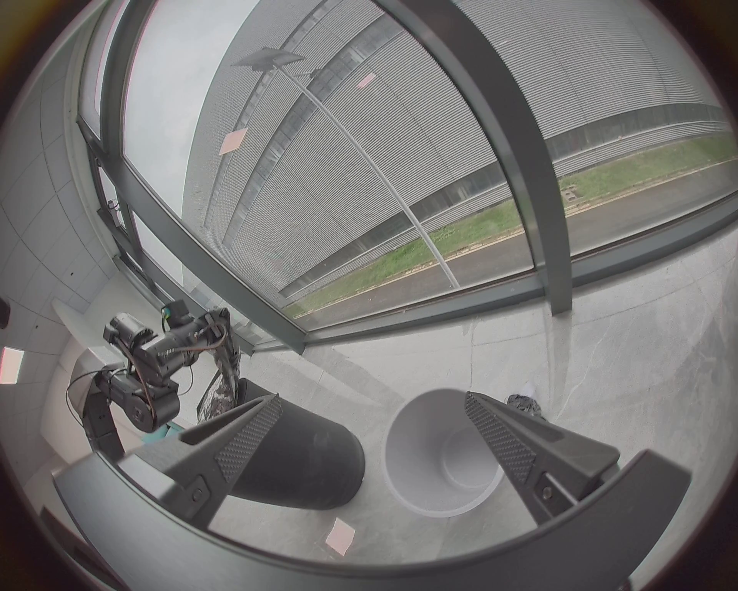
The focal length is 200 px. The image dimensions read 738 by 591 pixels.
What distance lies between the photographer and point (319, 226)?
0.68m

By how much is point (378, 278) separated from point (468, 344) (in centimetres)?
42.2

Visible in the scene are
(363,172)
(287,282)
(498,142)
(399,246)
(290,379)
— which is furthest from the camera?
(290,379)

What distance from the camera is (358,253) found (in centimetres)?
73.2

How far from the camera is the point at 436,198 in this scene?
0.49m

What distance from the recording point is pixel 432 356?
673mm

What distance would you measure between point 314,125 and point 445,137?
338mm

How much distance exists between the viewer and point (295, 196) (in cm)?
61.1

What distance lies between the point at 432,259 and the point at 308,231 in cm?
46.3

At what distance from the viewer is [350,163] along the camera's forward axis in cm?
48.6

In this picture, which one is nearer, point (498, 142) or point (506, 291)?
point (498, 142)

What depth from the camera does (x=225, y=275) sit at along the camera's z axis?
3.529 ft

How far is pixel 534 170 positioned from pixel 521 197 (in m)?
0.12

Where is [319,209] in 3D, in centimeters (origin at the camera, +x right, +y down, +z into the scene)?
(-15.9, -29.4, 62.8)

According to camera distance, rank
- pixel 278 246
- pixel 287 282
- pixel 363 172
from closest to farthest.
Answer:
1. pixel 363 172
2. pixel 278 246
3. pixel 287 282

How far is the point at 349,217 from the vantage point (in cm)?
62.1

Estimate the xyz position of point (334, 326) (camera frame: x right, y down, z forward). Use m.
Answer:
(-0.202, 0.182, 1.224)

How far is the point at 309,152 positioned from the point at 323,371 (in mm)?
1019

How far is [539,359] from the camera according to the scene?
1.367ft

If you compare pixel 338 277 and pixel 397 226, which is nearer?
pixel 397 226

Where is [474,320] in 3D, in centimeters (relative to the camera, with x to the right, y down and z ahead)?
(37.4, 8.2, 64.5)

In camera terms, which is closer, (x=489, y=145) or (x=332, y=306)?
(x=489, y=145)

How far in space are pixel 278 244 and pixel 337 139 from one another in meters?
0.52
